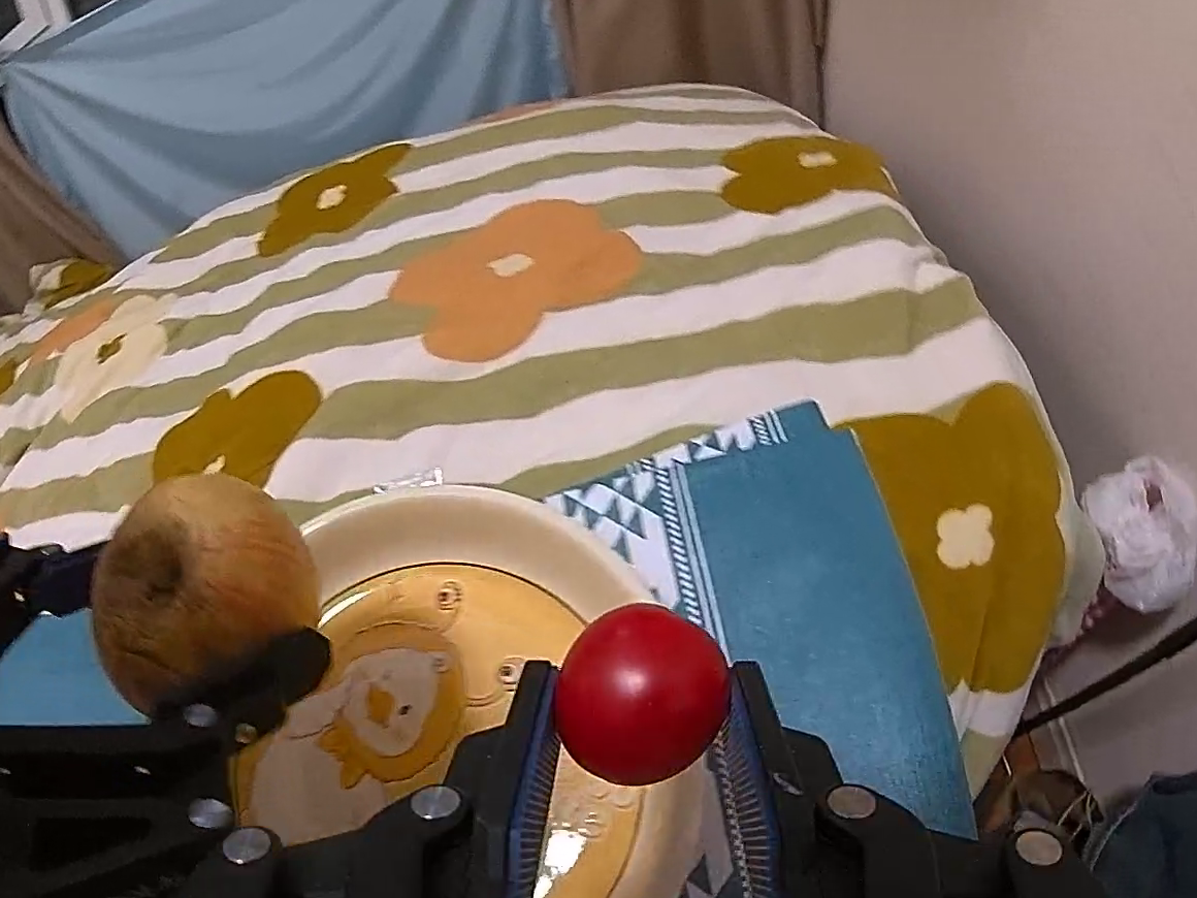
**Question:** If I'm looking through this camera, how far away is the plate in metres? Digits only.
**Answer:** 0.238

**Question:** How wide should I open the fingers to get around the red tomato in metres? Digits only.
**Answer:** 0.029

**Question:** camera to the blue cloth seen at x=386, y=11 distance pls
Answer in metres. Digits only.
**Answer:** 0.907

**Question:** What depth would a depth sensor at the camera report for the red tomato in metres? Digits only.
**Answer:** 0.102

